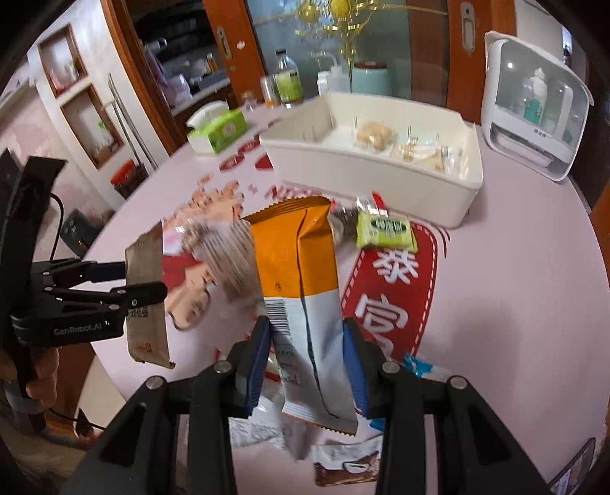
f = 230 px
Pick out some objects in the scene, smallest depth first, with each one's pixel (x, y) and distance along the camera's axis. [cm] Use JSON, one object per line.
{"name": "clear plastic wrapper", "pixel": [267, 422], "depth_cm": 13.5}
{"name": "brown and white packet", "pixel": [146, 334], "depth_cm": 16.3}
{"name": "green snack packet", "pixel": [374, 230], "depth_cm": 25.9}
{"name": "clear plastic wrapper", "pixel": [200, 253], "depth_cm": 26.6}
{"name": "white plastic bin", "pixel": [313, 146], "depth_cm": 27.1}
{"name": "clear plastic wrapper", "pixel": [348, 216], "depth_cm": 28.4}
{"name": "clear plastic wrapper", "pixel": [428, 154], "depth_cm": 31.2}
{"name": "clear plastic wrapper", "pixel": [374, 135], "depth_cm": 37.5}
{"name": "teal canister", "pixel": [370, 77], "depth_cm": 42.8}
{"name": "green tissue box", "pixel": [214, 136], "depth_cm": 47.1}
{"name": "green labeled bottle", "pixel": [288, 85], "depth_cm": 54.4}

